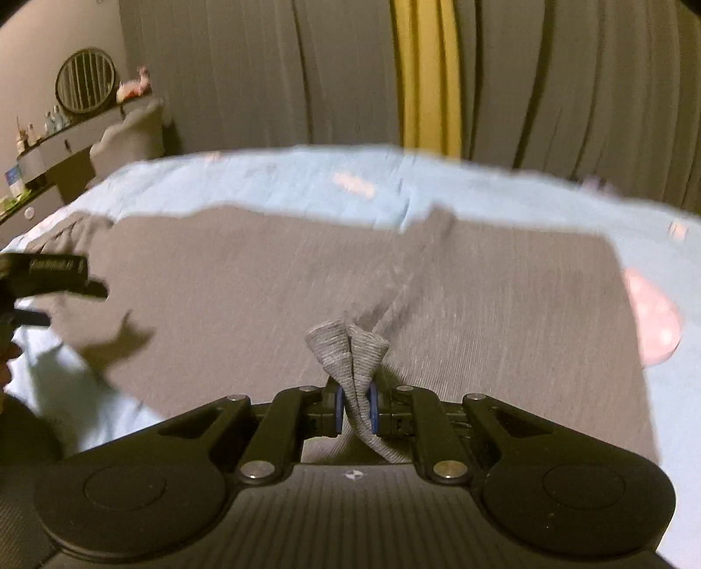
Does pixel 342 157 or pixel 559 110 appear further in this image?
pixel 559 110

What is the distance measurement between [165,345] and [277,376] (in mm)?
108

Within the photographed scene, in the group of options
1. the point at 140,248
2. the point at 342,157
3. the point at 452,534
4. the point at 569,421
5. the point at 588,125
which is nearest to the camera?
the point at 452,534

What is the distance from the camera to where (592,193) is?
42.7 cm

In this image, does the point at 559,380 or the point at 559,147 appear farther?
the point at 559,147

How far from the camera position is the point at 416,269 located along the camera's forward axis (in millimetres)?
276

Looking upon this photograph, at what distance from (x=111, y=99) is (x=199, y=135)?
0.848 m

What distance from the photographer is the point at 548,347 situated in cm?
20.9

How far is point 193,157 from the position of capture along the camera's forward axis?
0.654 m

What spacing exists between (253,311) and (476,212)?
0.278 metres

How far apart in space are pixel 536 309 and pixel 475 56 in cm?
104.5

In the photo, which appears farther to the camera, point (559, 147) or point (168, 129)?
point (168, 129)

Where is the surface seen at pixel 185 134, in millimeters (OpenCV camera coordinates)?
(-969, -946, 1479)

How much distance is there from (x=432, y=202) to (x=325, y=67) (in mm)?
1027

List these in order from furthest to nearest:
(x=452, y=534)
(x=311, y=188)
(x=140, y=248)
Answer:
(x=311, y=188) → (x=140, y=248) → (x=452, y=534)

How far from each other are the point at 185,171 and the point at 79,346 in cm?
50.1

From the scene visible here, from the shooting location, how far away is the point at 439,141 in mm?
1019

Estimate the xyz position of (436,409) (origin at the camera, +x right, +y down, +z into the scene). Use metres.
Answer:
(0.021, 0.029, 0.084)

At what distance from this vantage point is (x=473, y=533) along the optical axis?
40mm

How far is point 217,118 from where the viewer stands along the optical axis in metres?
1.345

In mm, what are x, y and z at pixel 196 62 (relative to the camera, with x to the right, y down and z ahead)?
(-803, -1200, 1161)

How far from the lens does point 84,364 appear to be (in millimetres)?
217

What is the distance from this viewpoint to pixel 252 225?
34.3 cm
